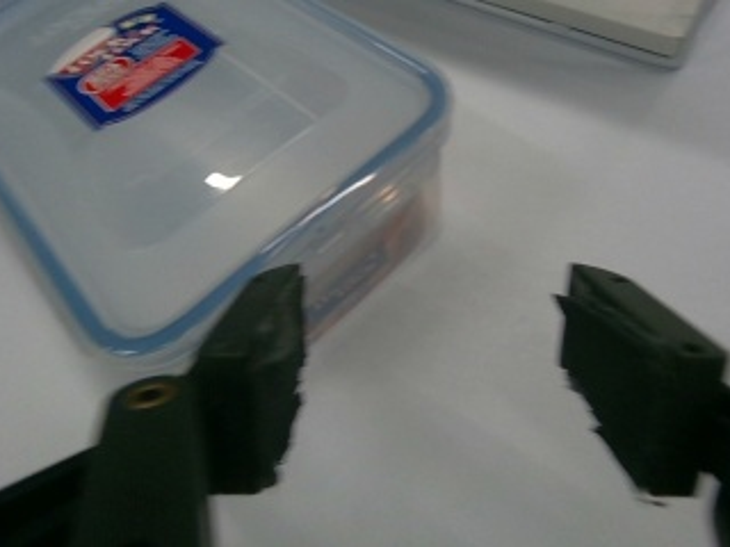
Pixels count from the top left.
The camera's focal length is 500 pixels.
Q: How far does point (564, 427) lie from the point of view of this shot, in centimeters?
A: 16.1 cm
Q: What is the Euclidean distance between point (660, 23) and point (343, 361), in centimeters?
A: 20.7 cm
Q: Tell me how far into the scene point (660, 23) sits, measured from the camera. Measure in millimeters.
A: 217 mm
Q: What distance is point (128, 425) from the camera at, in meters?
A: 0.064 m
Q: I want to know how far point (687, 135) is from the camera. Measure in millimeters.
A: 205 mm
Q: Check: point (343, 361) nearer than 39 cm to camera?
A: Yes
